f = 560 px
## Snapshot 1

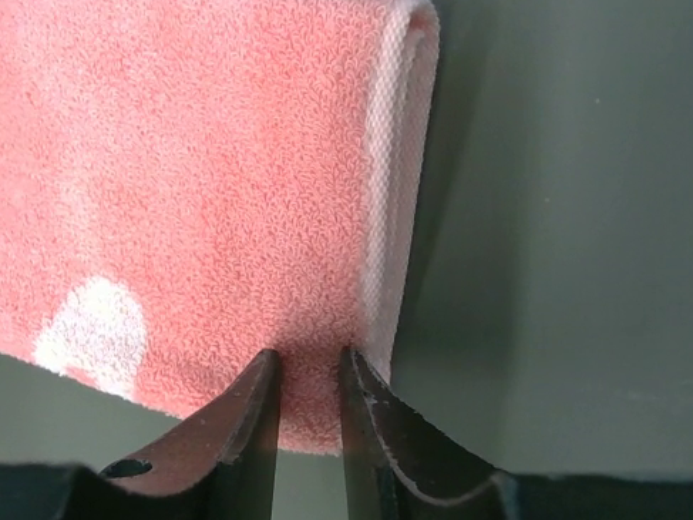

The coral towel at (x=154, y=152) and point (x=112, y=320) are 50 mm apart.
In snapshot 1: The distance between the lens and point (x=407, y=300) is 149 mm.
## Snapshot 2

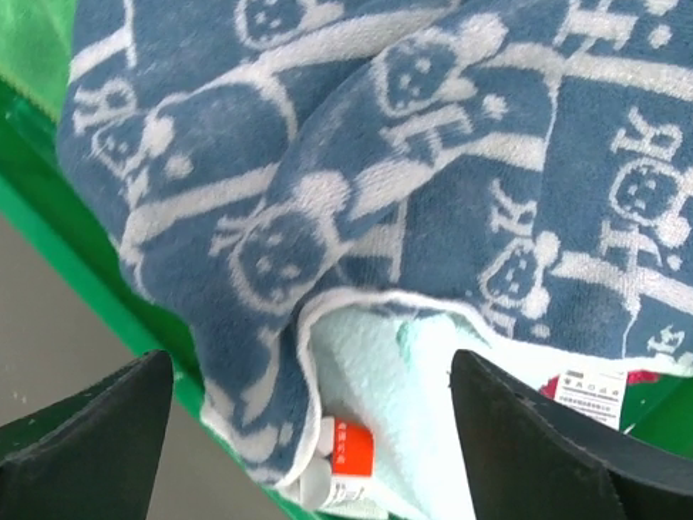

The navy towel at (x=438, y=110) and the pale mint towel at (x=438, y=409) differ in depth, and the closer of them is the navy towel.
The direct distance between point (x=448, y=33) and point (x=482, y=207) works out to 53 mm.
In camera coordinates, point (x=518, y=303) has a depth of 203 mm.
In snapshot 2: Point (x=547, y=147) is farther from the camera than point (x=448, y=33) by 29 mm.
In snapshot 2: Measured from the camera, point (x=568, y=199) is 204 mm away.
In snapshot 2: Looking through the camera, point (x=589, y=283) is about 211 mm away.
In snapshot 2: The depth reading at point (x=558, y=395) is 228 mm.
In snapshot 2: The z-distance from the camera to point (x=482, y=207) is 181 mm.
